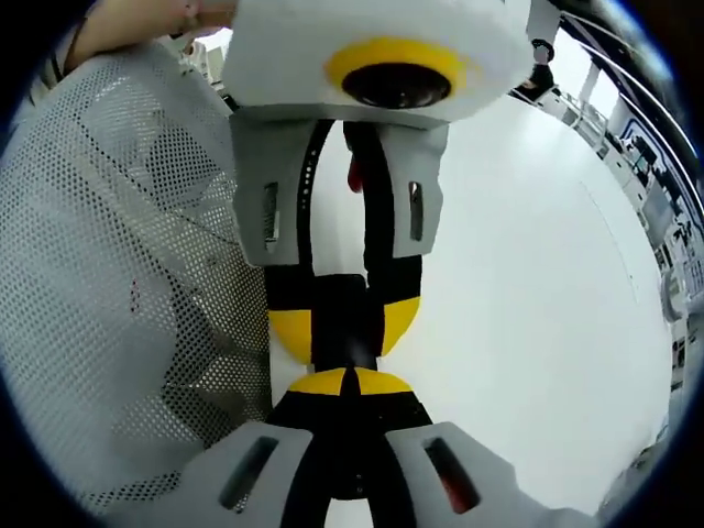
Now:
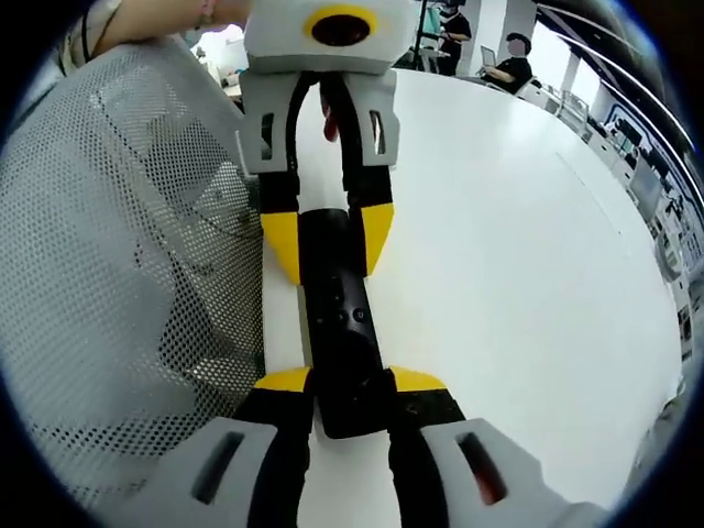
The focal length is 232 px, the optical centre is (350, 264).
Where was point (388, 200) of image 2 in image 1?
[416, 294]
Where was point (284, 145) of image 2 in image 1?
[294, 230]
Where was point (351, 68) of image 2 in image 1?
[390, 121]
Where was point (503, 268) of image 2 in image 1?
[515, 335]
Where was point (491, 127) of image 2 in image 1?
[519, 151]
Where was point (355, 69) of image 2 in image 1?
[396, 122]
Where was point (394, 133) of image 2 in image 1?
[435, 212]
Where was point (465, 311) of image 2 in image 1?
[471, 383]
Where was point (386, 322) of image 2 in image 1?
hidden
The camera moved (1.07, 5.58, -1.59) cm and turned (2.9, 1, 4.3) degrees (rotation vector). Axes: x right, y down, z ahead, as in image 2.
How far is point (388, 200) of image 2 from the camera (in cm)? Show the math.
Match in image 1: (416, 294)
Lens distortion: small
With the camera's turn undone = (416, 294) rotated by (-2.9, -1, -4.3) degrees = (415, 301)
Shift in y = 301 - 200 = 101 px
Pixels from centre = 301 - 264 = 37 px
Depth = (focal length * move down - pixels from centre * move ahead) / shift = (232 * 5.58 - 37 * (-1.59)) / 101 = (1294.56 - (-58.83)) / 101 = 1353.39 / 101 = 13.4 cm
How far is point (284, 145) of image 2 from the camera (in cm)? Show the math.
Match in image 1: (294, 230)
Lens distortion: too large to triangulate
Depth by eye ≈ 10.8 cm
